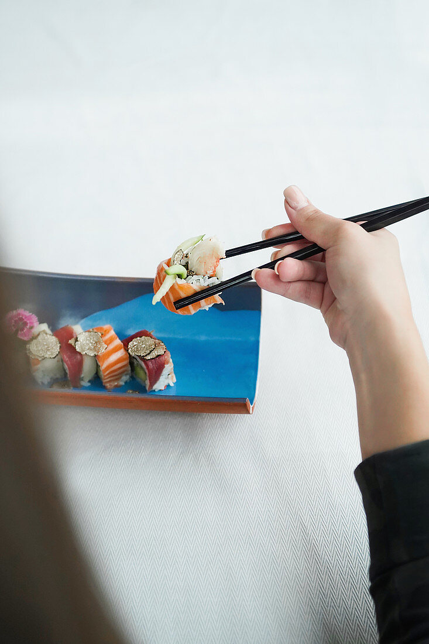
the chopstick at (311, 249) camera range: 19 inches
